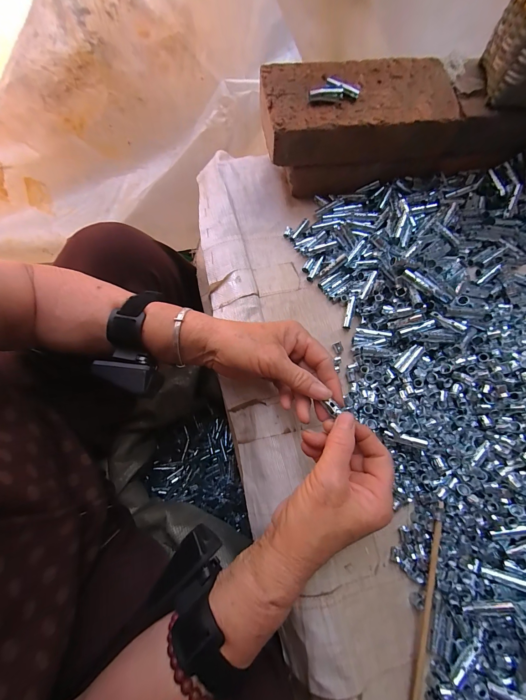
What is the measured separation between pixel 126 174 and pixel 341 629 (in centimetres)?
72.6

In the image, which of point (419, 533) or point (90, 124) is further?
point (90, 124)

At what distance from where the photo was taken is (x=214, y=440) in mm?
584

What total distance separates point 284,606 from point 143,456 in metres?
0.38

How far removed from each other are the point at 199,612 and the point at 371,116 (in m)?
0.52

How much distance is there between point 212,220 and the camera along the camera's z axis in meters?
0.41

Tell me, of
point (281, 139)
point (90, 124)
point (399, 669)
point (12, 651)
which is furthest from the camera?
point (90, 124)

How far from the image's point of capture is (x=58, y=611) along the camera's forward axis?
25.7cm

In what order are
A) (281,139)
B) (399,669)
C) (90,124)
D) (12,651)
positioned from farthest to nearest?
1. (90,124)
2. (281,139)
3. (399,669)
4. (12,651)

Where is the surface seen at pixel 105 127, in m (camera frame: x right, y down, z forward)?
(-0.268, -0.379, 0.503)

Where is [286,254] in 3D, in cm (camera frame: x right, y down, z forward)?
(3.3, -13.0, 40.3)

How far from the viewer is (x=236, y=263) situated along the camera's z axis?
0.39 meters

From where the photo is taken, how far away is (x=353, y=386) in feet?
1.13

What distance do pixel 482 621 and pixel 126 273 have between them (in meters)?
0.49

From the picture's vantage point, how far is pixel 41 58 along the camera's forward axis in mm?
423

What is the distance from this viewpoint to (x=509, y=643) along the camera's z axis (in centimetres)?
25.6

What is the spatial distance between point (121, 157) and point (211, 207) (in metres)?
0.26

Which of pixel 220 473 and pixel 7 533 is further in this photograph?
pixel 220 473

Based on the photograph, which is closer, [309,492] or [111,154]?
[309,492]

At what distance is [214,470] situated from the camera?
57.3 cm

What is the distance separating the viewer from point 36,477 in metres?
0.25

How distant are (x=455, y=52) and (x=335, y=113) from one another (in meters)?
0.19

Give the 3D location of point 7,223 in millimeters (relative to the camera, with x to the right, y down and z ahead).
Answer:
(-432, -214, 499)
